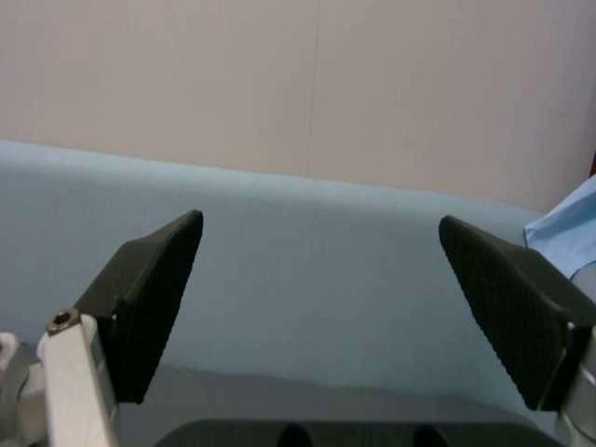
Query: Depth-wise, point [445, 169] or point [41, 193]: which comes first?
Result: point [41, 193]
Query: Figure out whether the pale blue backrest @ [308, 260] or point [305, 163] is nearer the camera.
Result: the pale blue backrest @ [308, 260]
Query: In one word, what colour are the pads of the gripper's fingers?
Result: Black
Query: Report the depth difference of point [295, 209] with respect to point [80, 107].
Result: About -402 mm.
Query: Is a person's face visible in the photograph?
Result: No, no face is visible.
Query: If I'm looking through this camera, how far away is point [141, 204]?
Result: Estimated at 375 mm.
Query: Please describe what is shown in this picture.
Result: The picture shows two dark gripper fingers in front of a wide, pale blue surface resembling a backrest, with a plain beige panelled surface behind it and a piece of light blue material at the right edge.
